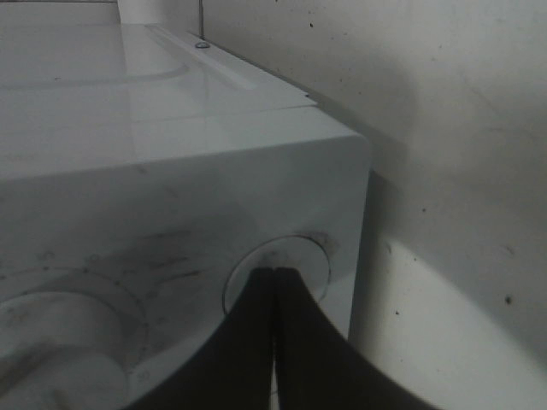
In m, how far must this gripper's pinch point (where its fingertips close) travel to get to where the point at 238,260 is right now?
0.015

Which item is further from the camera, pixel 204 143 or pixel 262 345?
pixel 204 143

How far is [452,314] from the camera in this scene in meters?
0.129

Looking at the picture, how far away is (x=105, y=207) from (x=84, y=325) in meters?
0.026

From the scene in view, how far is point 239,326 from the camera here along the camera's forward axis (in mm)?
85

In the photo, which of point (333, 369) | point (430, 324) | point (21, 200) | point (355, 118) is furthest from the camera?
point (355, 118)

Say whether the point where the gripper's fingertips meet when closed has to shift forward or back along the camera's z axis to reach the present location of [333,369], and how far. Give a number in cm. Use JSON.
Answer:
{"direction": "back", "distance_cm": 5.0}

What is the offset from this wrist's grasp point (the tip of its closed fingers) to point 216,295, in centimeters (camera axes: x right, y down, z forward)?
(-1.7, 0.0, 0.2)

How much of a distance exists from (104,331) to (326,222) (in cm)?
6.6

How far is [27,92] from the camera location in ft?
0.470

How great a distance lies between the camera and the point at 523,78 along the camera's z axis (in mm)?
98

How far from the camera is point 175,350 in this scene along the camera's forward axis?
12.5 cm

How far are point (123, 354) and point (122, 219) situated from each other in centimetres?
3.2

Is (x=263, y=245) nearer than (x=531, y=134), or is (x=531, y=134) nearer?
(x=531, y=134)

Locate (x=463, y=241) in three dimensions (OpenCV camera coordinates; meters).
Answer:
(0.054, 0.015, 0.121)

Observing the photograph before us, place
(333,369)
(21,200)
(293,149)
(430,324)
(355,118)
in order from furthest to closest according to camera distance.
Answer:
(355,118)
(430,324)
(293,149)
(21,200)
(333,369)

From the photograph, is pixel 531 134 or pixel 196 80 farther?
pixel 196 80

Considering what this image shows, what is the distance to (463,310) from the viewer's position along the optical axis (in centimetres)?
12.5

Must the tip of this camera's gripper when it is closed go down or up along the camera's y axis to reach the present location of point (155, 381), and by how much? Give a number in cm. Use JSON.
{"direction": "down", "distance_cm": 2.6}

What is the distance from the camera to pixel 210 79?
0.177 metres

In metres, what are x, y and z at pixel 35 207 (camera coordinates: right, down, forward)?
(-0.052, 0.004, 0.093)

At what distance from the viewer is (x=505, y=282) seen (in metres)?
0.110

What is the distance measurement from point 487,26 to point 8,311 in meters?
0.129

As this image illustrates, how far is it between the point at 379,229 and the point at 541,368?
0.217ft

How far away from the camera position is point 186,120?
0.125m

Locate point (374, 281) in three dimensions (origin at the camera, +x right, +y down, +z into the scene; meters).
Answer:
(0.039, 0.036, 0.166)

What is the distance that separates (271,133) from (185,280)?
0.153ft
